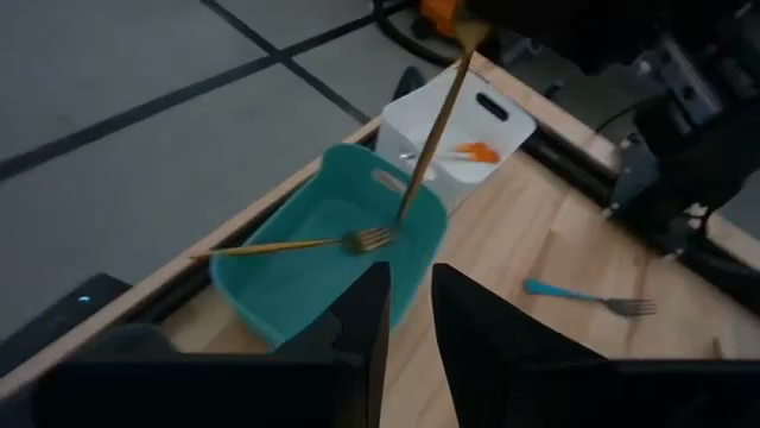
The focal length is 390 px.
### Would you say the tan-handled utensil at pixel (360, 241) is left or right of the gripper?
Left.

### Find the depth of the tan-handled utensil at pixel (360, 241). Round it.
~41 cm.

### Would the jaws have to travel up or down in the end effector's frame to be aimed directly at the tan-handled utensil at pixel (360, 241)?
Down.

